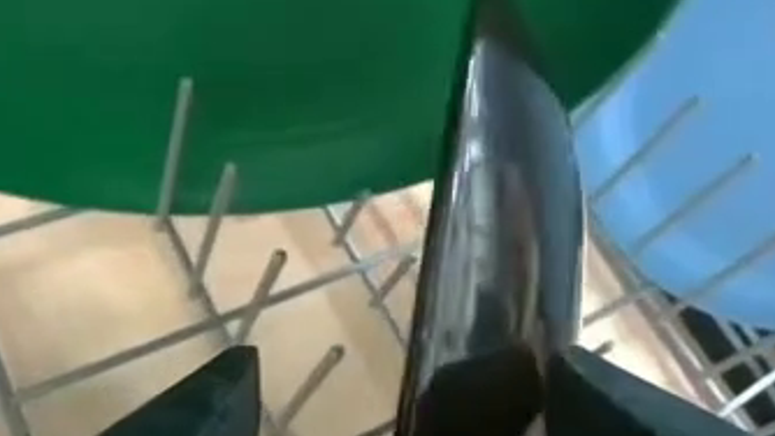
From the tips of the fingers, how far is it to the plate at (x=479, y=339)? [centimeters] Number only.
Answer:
1.6
